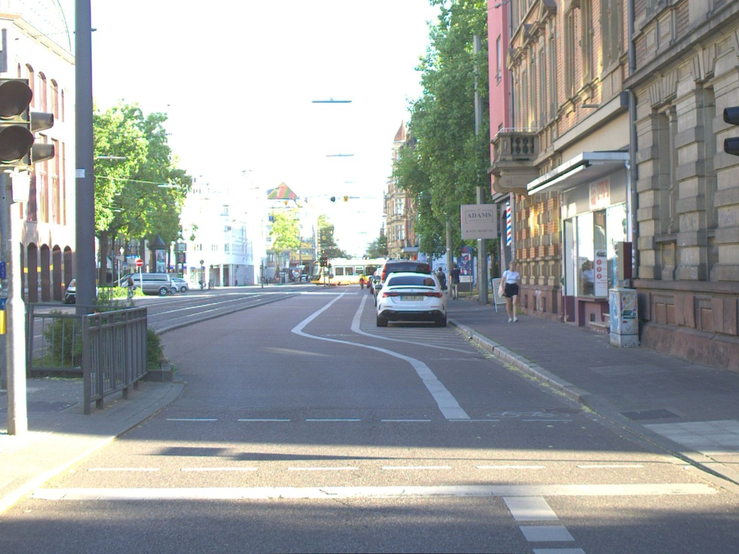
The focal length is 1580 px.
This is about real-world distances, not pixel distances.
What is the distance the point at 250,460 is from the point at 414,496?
2286 mm

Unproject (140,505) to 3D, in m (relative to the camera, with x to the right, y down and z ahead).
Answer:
(-1.41, 1.40, 9.73)

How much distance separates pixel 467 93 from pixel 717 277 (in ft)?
144

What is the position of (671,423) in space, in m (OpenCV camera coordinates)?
(2.89, 1.39, 15.09)

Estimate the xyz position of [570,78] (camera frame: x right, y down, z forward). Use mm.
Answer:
(5168, -5083, 40654)

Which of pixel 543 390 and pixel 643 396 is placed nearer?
pixel 643 396

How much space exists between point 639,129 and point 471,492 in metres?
20.3

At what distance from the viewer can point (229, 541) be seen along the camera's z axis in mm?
8492

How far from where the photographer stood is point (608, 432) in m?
14.5

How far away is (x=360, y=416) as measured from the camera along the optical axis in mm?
16144

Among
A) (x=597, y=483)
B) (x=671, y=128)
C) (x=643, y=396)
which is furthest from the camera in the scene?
(x=671, y=128)

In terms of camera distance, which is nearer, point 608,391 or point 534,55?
point 608,391

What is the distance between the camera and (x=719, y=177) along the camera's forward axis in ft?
77.2

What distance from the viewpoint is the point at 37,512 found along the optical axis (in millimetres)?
9662

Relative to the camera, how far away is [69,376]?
804 inches

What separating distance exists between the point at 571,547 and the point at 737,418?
7369 millimetres

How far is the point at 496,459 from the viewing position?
1220 centimetres

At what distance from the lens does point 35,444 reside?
12.8m

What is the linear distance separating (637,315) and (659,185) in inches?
91.4

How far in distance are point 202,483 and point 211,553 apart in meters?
2.73

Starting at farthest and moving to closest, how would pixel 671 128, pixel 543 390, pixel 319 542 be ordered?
1. pixel 671 128
2. pixel 543 390
3. pixel 319 542

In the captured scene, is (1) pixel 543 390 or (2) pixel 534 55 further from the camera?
(2) pixel 534 55

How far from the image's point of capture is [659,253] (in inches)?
1110
